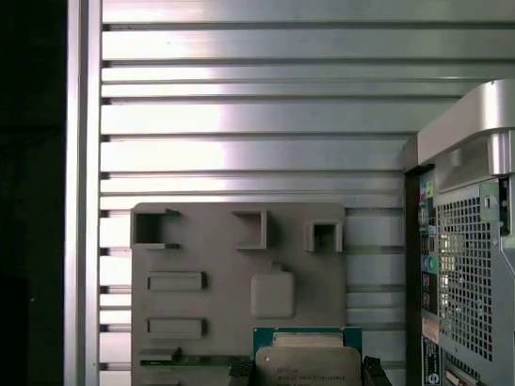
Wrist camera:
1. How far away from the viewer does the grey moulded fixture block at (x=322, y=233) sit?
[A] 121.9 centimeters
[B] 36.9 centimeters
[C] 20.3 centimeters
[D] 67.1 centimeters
B
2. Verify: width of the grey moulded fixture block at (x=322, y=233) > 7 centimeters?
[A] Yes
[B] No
B
